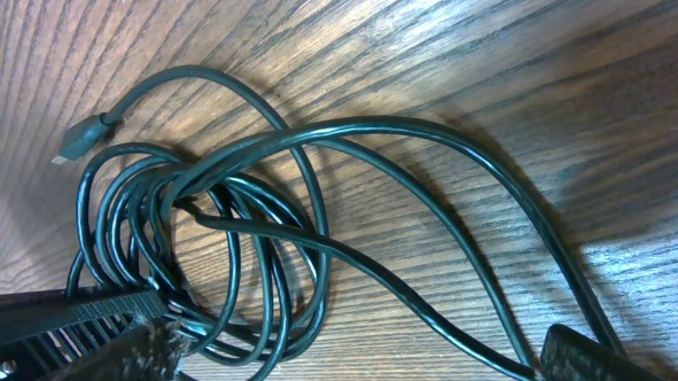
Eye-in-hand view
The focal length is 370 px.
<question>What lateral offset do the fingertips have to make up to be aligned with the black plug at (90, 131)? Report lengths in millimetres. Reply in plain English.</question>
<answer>Seen from the wrist camera, the black plug at (90, 131) is offset from the fingertips by 126 millimetres left.</answer>
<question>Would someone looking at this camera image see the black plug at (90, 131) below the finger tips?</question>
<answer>No.</answer>
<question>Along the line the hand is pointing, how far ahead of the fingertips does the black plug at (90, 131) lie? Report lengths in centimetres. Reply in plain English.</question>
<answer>Projected onto the approach axis, the distance from the fingertips to the black plug at (90, 131) comes to 9 centimetres.</answer>
